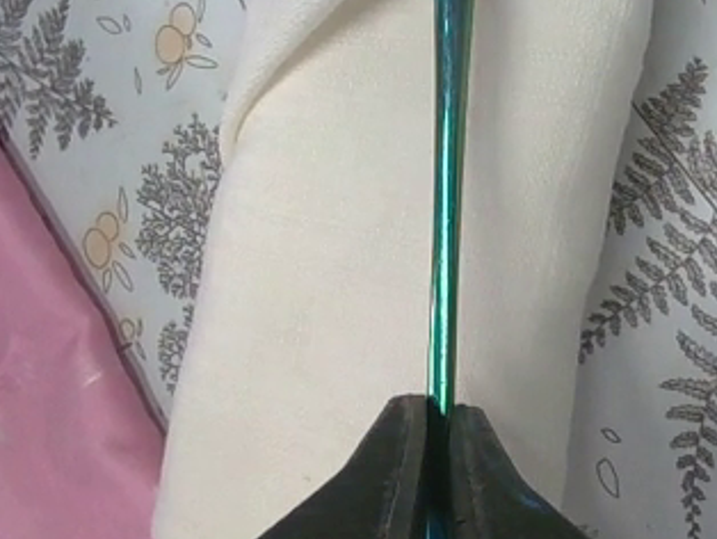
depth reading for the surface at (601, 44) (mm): 156
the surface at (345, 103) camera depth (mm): 177
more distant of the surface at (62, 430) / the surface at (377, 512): surface at (62, 430)
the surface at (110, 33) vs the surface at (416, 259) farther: surface at (110, 33)
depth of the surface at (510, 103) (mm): 159
